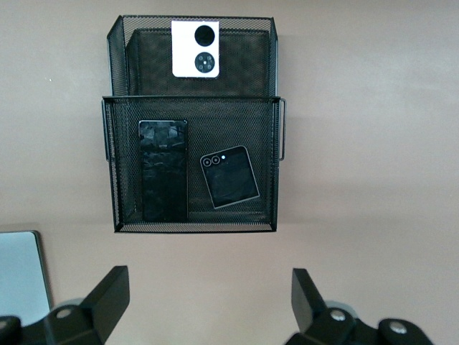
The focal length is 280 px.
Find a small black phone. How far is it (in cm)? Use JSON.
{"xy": [163, 136], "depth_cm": 40.8}
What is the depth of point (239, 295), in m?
0.610
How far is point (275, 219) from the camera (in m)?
0.435
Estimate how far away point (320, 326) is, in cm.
9.9
